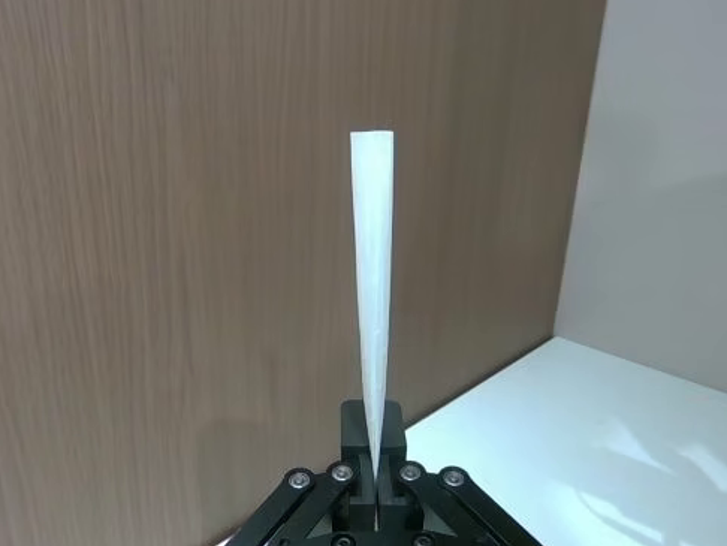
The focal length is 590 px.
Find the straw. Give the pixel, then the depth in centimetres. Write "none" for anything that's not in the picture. (373, 317), 14.9 cm
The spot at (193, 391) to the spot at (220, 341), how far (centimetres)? 3.7
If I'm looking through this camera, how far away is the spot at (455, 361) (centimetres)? 63.5
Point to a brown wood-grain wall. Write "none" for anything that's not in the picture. (97, 228)
